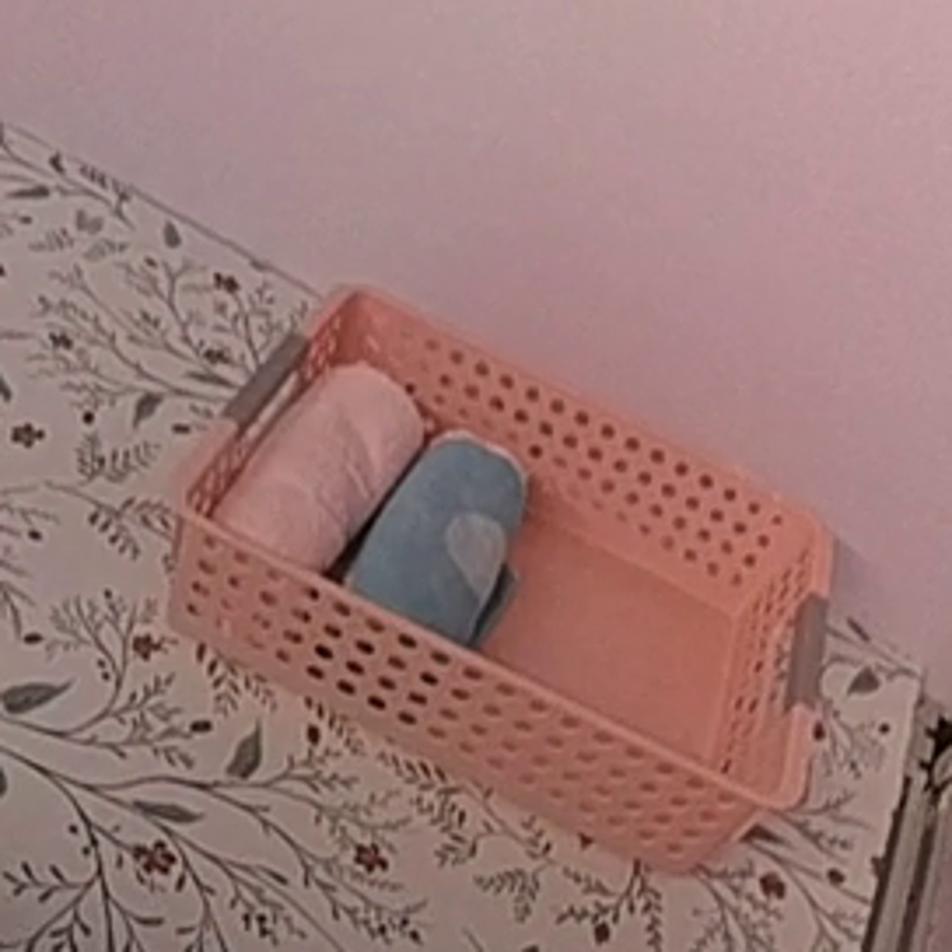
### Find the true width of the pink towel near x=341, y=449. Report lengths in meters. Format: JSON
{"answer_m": 0.062}

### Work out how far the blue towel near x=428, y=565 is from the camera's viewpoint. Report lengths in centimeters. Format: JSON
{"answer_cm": 53.4}

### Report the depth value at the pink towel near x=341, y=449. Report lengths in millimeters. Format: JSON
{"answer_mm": 563}

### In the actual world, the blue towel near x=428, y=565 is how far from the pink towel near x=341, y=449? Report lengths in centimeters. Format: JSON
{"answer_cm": 7.3}

